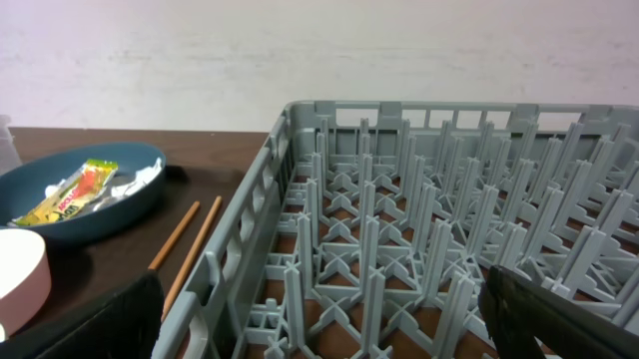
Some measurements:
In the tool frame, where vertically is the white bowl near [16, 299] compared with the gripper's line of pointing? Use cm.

Down 12.1 cm

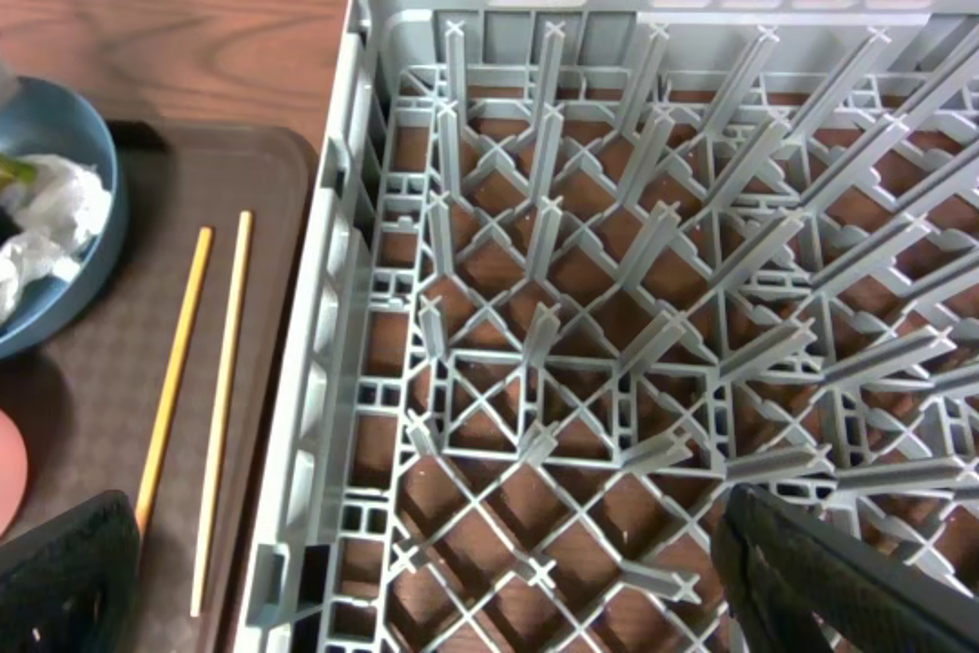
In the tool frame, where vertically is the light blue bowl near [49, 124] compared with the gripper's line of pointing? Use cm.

Up 3.0 cm

